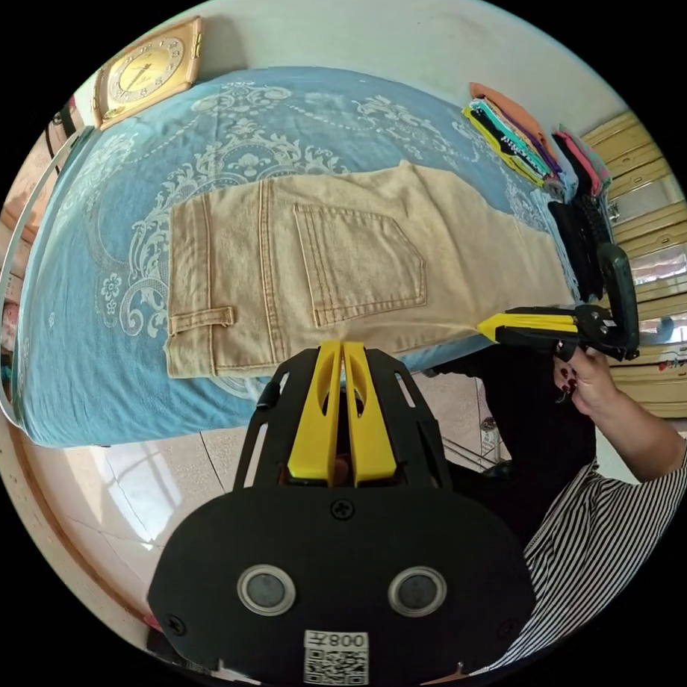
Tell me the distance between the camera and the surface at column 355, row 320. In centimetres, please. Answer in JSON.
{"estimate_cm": 29.2}

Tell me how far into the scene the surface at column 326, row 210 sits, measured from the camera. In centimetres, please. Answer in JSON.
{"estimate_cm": 30.9}

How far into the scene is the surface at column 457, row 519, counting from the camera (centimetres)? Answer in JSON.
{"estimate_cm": 4.0}

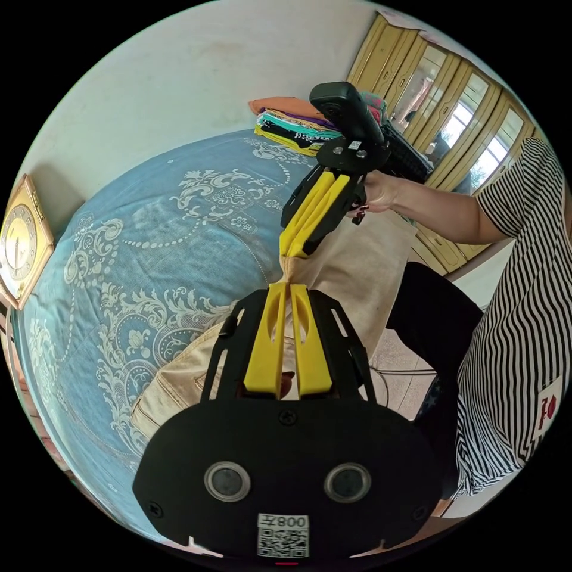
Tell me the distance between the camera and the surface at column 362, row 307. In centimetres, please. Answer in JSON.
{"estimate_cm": 43.1}

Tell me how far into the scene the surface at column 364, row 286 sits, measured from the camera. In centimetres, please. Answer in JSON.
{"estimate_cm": 46.1}

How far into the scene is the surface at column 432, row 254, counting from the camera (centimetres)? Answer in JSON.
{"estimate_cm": 170.8}

